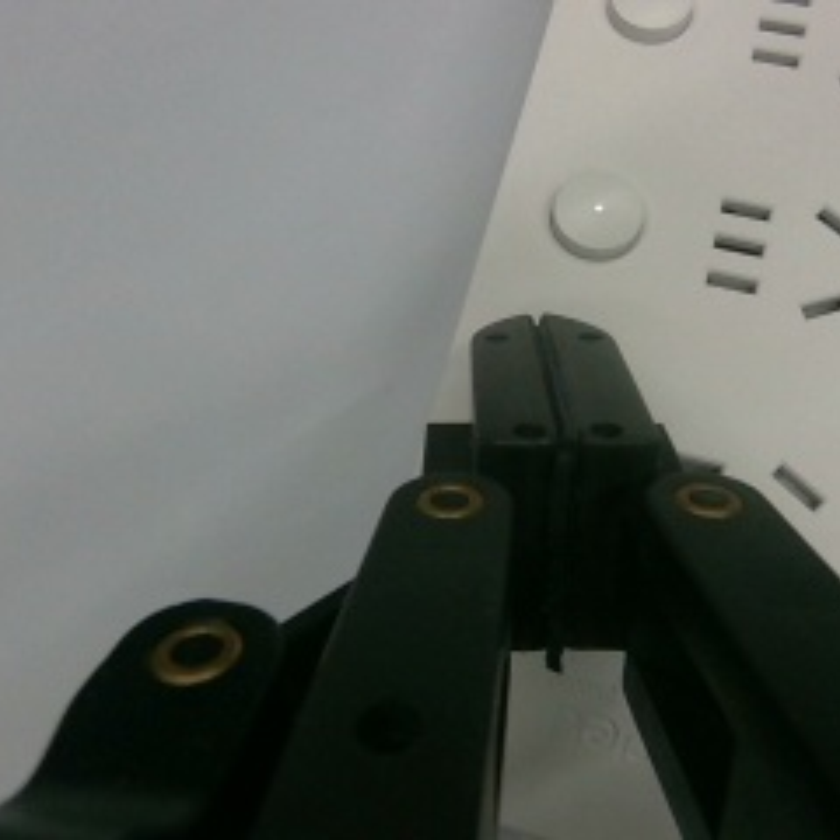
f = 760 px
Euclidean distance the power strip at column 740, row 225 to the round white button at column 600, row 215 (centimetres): 2
